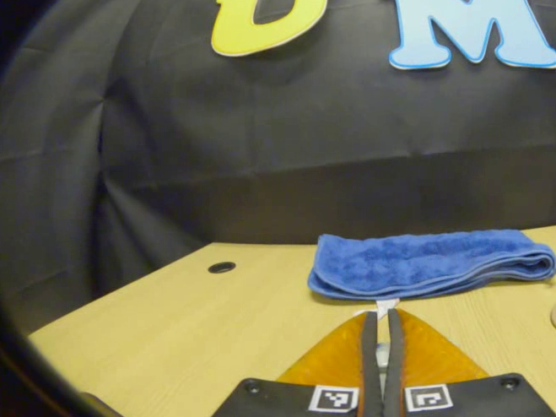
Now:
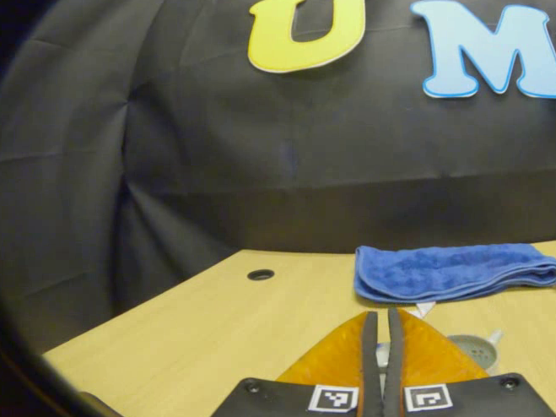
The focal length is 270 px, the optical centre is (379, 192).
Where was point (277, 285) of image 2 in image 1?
[238, 279]
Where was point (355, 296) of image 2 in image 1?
[310, 291]
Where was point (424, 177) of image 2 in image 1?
[394, 157]
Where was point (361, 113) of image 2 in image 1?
[323, 91]
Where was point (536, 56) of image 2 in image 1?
[515, 24]
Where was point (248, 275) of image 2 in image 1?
[209, 268]
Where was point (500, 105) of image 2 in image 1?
[478, 76]
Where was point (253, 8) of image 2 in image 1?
out of view
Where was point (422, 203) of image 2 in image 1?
[393, 186]
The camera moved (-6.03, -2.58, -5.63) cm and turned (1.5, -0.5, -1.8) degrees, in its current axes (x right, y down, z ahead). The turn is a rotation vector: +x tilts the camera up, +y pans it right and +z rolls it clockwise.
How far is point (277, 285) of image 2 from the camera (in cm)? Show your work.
Same point in image 1: (238, 279)
Lens distortion: too large to triangulate
Depth: about 45.8 cm
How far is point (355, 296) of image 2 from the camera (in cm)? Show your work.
Same point in image 1: (310, 291)
Lens distortion: too large to triangulate
Depth: about 41.8 cm
